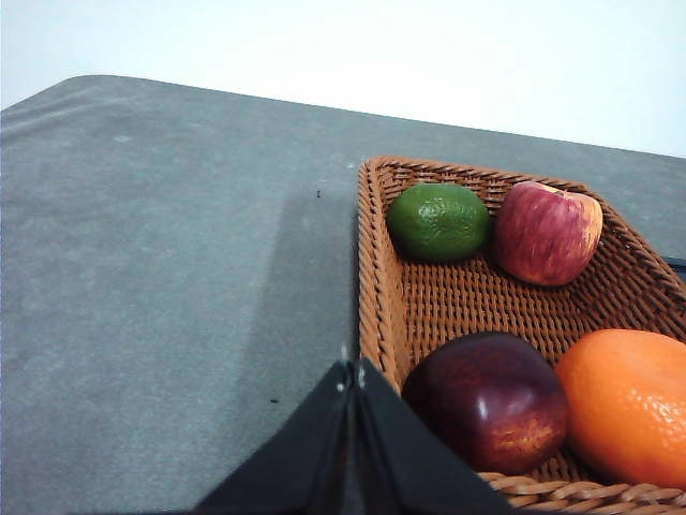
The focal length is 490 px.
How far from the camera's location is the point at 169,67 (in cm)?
67.9

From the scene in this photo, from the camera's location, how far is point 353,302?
0.334 meters

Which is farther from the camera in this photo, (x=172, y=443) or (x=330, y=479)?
(x=172, y=443)

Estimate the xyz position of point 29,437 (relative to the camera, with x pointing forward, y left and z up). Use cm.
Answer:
(21.8, 14.6, -8.1)

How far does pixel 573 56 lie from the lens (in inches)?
26.16

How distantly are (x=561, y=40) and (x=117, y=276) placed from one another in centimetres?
62.2

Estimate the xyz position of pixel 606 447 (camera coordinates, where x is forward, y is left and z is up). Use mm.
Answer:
(206, -105, -80)

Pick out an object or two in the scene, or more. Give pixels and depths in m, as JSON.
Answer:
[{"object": "dark red fruit", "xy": [487, 398], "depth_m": 0.190}]

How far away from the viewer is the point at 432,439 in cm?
8.7

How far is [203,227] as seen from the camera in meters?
0.386

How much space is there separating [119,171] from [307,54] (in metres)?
0.332

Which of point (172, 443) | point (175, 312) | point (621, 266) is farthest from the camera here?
point (621, 266)

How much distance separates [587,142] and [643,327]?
0.515 m

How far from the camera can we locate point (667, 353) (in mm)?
222

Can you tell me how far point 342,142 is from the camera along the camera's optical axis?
597mm

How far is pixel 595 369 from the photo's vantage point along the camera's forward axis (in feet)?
0.720

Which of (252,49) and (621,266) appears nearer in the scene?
(621,266)

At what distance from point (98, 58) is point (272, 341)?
0.587 m
